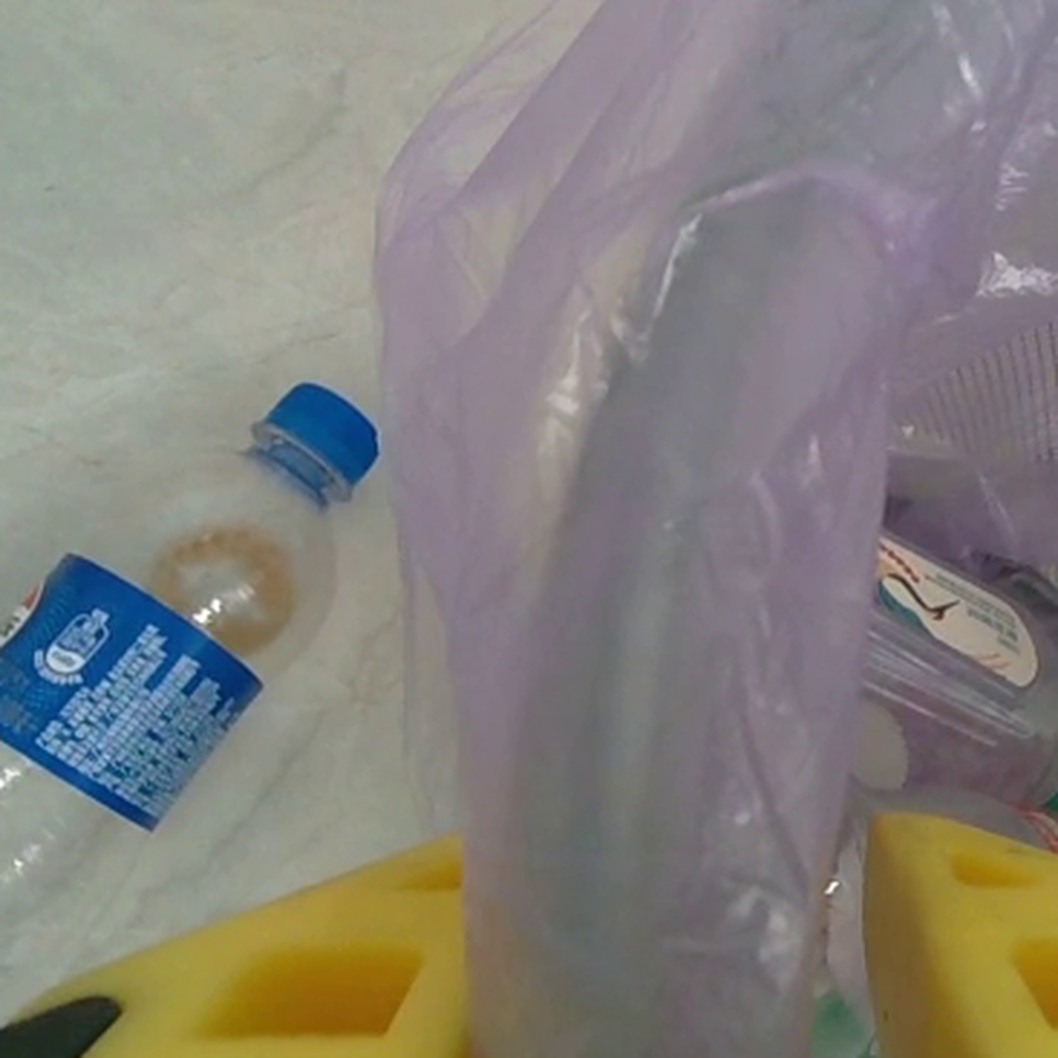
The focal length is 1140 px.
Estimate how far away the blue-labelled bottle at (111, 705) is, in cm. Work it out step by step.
Physical span ≈ 5.4 cm
Edges: (17, 612), (187, 780)
Span in pixels = √((187 − 17)² + (780 − 612)²) = 239 px
Distance = focal length × physical span ÷ span in pixels = 1140 × 5.4 ÷ 239 = 25.8 cm
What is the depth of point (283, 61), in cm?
36.6
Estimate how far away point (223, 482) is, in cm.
32.2
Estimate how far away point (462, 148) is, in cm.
36.3
